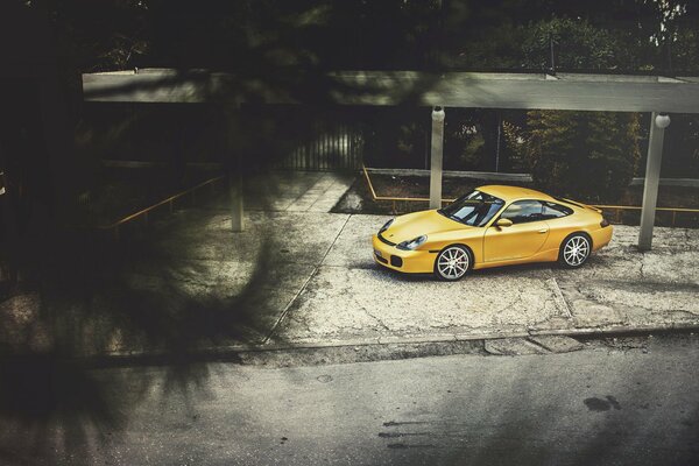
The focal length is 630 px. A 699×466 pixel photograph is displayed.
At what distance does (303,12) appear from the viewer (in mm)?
1329

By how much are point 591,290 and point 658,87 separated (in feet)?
19.2

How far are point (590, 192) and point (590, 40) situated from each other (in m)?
14.4

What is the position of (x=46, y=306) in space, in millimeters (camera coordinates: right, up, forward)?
(-610, -149, 1274)

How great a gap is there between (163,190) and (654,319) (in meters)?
8.27

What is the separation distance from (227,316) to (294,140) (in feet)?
1.39

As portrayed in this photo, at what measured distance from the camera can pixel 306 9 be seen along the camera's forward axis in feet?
4.35

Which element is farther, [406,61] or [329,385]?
[329,385]

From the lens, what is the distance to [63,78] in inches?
47.8

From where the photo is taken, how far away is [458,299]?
9070 mm

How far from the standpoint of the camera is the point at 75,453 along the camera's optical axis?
1369 millimetres

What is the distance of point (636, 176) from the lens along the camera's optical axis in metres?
16.5

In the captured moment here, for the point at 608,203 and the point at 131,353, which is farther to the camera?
the point at 608,203

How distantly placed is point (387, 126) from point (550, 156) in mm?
14612

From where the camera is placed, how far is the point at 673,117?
1302 cm

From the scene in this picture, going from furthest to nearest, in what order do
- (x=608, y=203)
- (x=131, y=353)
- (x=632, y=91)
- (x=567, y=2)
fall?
(x=608, y=203) → (x=632, y=91) → (x=131, y=353) → (x=567, y=2)

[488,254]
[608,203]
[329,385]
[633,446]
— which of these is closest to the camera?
[633,446]

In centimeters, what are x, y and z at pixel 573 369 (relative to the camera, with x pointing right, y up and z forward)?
(249, -152, 704)

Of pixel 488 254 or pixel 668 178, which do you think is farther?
pixel 668 178

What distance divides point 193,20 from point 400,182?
15.0m

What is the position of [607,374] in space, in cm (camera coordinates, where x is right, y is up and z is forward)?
(281, -154, 691)

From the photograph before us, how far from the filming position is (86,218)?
1339 millimetres

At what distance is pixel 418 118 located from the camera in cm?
138
